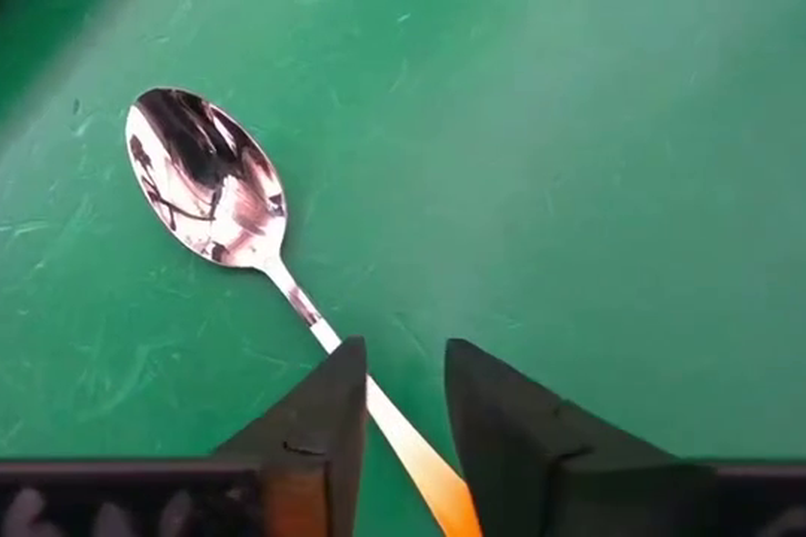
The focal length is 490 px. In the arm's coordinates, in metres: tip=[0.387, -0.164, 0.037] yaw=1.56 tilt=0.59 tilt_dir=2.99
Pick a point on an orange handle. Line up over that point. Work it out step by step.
Orange handle: at (403, 446)
Going straight down, the gripper lands at: (389, 363)
Error right in the image ≈ 0.002 m
Error up in the image ≈ -0.022 m
Image right, in the arm's axes = (cos(yaw), sin(yaw)) = (cos(1.56), sin(1.56)) = (0.011, 1.000)
Image up, in the arm's axes = (-sin(yaw), cos(yaw)) = (-1.000, 0.011)
Move = error right · image right + error up · image up = 0.002 · (0.011, 1.000) + (-0.022) · (-1.000, 0.011) = (0.022, 0.002) m
Target = tip + move = (0.387, -0.164) + (0.022, 0.002) = (0.409, -0.162) m
Length of the move = √(0.022² + 0.002²) = 0.022 m
Lined up before the move (within 0.02 m)? 0.022 ≥ 0.02, so no
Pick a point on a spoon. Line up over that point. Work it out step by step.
Spoon: at (205, 170)
Going straight down, the gripper lands at: (389, 363)
Error right in the image ≈ -0.053 m
Error up in the image ≈ 0.050 m
Image right, in the arm's axes = (cos(yaw), sin(yaw)) = (cos(1.56), sin(1.56)) = (0.011, 1.000)
Image up, in the arm's axes = (-sin(yaw), cos(yaw)) = (-1.000, 0.011)
Move = error right · image right + error up · image up = -0.053 · (0.011, 1.000) + 0.050 · (-1.000, 0.011) = (-0.051, -0.052) m
Target = tip + move = (0.387, -0.164) + (-0.051, -0.052) = (0.336, -0.216) m
Length of the move = √((-0.051)² + (-0.052)²) = 0.073 m
Lined up before the move (within 0.02 m)? 0.073 ≥ 0.02, so no
